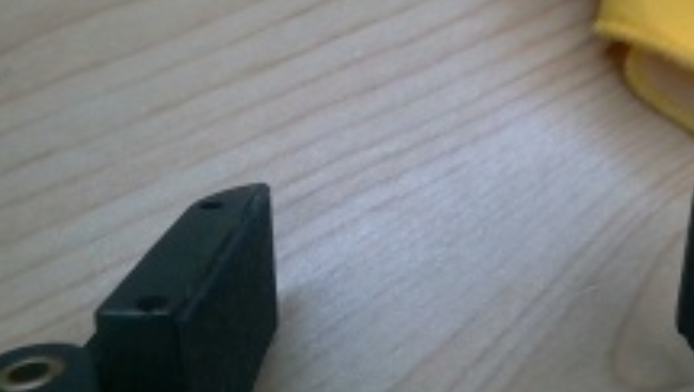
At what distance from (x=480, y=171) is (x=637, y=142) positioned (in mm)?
30

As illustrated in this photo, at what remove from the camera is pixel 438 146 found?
12.4cm

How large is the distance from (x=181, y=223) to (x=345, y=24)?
7.0cm

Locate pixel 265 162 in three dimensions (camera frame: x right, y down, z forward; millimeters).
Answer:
(-14, -6, 124)

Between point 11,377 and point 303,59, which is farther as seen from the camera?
point 303,59

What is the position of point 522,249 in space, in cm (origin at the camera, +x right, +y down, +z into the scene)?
(2.9, 0.9, 11.4)

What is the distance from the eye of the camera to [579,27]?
0.451 feet

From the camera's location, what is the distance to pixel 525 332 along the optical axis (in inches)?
4.20

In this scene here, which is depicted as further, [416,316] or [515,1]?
[515,1]

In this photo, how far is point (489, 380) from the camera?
104mm

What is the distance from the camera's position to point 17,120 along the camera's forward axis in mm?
131

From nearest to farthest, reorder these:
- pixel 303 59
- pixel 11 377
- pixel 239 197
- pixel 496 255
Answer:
pixel 11 377, pixel 239 197, pixel 496 255, pixel 303 59

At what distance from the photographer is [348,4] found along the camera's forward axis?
5.59 inches

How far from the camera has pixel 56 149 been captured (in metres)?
0.127

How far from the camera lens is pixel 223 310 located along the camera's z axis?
7.5cm

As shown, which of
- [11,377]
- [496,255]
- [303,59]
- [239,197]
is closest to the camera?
[11,377]

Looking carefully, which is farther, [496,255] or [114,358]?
[496,255]

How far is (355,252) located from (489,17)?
0.059 metres

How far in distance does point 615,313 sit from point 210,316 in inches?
2.64

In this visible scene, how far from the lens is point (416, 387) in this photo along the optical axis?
0.104 m

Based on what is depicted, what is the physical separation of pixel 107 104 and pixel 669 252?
0.103 m

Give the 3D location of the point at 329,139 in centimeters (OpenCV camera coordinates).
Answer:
(-0.3, -1.0, 12.6)

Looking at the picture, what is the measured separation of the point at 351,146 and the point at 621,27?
52 mm
